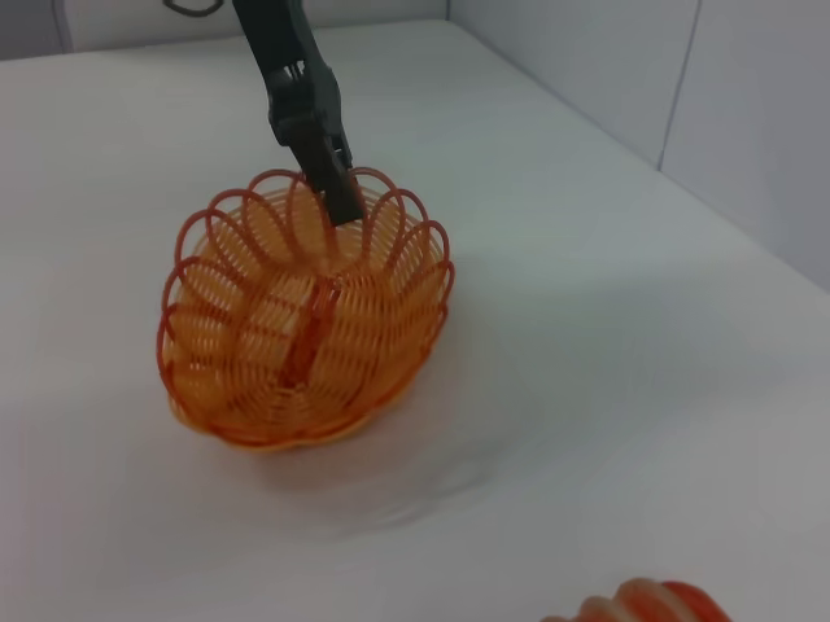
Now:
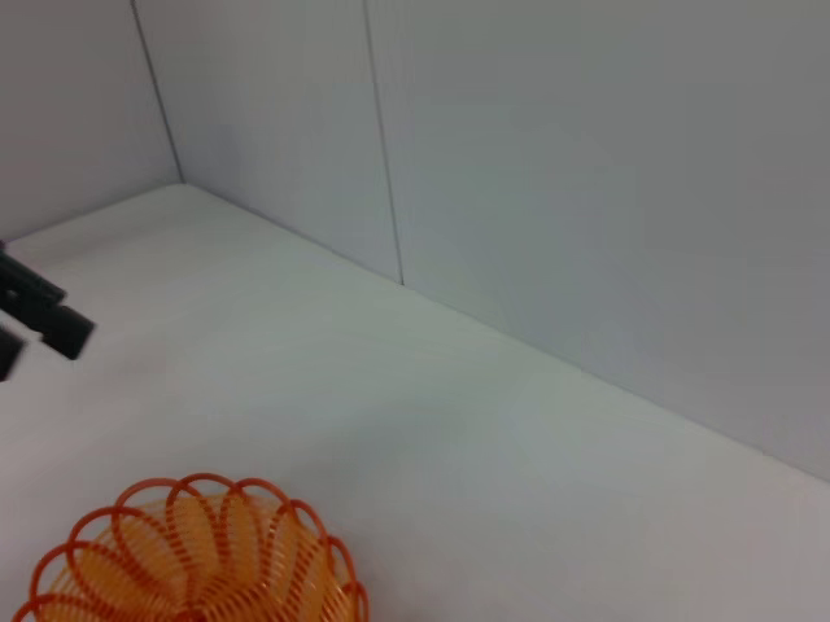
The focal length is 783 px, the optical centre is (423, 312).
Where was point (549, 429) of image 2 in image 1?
[787, 337]
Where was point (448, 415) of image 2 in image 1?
[679, 294]
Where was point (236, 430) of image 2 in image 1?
[467, 248]
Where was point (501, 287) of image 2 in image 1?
[773, 186]
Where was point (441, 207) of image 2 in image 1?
[735, 87]
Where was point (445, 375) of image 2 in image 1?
[683, 258]
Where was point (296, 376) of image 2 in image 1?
[530, 218]
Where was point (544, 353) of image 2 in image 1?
[795, 267]
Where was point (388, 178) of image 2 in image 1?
[683, 45]
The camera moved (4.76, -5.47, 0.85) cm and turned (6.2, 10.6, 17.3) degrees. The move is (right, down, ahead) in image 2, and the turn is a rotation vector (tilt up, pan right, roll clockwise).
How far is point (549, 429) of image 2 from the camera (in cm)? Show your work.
Same point in image 1: (787, 337)
Lens distortion: small
With the camera's turn undone = (787, 337) rotated by (-6.2, -10.6, -17.3) degrees = (629, 335)
Shift in y = 335 − 429 = -94 px
Pixels from centre = 335 − 312 = 23 px
Depth = (focal length × move down − pixels from centre × move ahead) ÷ shift = (783 × (-5.47) − 23 × 0.85) ÷ (-94) = (-4283.01 − 19.55) ÷ (-94) = -4302.56 ÷ (-94) = 45.8 cm
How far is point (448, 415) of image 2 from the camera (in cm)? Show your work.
Same point in image 1: (679, 294)
Lens distortion: small
With the camera's turn undone = (679, 294) rotated by (-6.2, -10.6, -17.3) degrees = (524, 326)
Shift in y = 326 − 415 = -89 px
Pixels from centre = 326 − 312 = 14 px
Depth = (focal length × move down − pixels from centre × move ahead) ÷ shift = (783 × (-5.47) − 14 × 0.85) ÷ (-89) = (-4283.01 − 11.9) ÷ (-89) = -4294.91 ÷ (-89) = 48.3 cm
